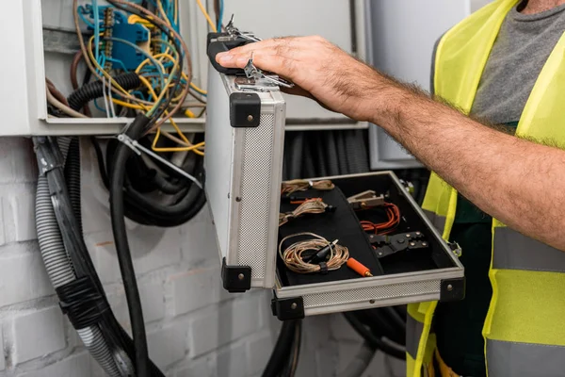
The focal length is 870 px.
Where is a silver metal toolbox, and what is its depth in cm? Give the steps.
Location: (261, 204)
Edges: (206, 136), (453, 300)
Apparent size = √((453 − 206)² + (300 − 136)²) = 296 px
Real size ≈ 34.0 cm
Depth = focal length × real size / apparent size = 870 × 34.0 / 296 = 99.9 cm
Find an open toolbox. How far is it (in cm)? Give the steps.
Location: (366, 241)
Edges: (274, 253), (459, 251)
Apparent size = √((459 − 274)² + (253 − 251)²) = 185 px
Real size ≈ 24.1 cm
Depth = focal length × real size / apparent size = 870 × 24.1 / 185 = 113.3 cm
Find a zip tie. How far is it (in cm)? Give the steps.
Location: (155, 156)
Edges: (118, 135), (201, 184)
Apparent size = √((201 − 118)² + (184 − 135)²) = 96 px
Real size ≈ 14.2 cm
Depth = focal length × real size / apparent size = 870 × 14.2 / 96 = 128.7 cm
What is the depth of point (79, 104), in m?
1.276
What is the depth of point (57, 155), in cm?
123.7
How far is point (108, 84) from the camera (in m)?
1.289
